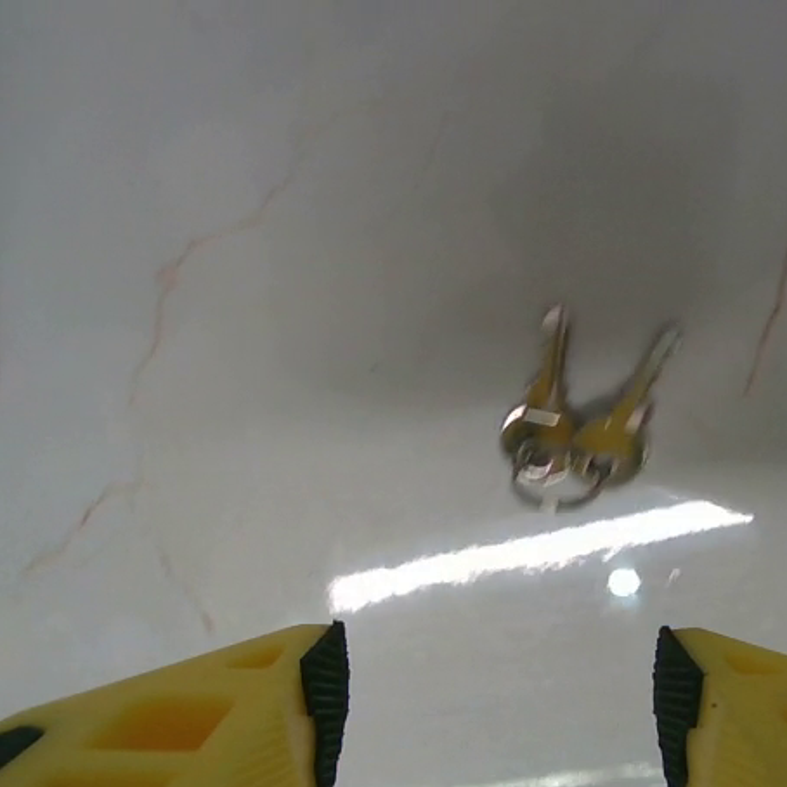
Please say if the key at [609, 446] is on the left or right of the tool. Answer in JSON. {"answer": "right"}
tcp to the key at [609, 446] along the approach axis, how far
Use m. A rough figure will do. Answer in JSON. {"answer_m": 0.03}
